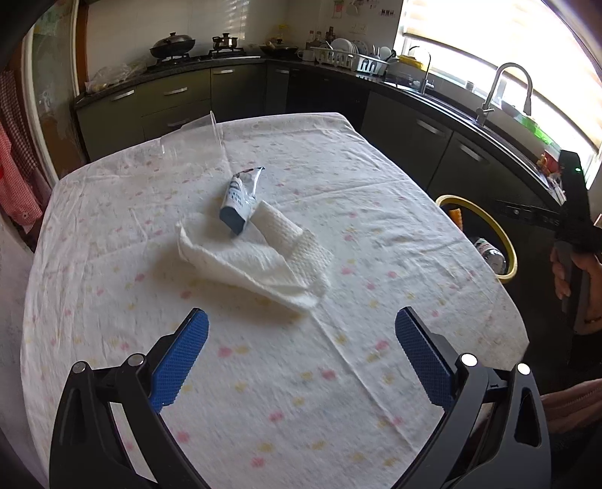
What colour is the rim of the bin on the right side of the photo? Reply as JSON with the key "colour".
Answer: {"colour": "yellow"}
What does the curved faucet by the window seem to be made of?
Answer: It seems to be made of shiny metal.
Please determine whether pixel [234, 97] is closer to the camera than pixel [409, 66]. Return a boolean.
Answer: False
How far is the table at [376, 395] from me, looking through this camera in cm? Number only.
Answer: 14.0
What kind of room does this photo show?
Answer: It shows a kitchen, with a stove, a sink and cabinets along the walls.
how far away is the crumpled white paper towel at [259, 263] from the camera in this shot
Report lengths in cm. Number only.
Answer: 18.1
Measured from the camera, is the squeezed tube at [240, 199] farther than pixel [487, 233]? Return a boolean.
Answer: False
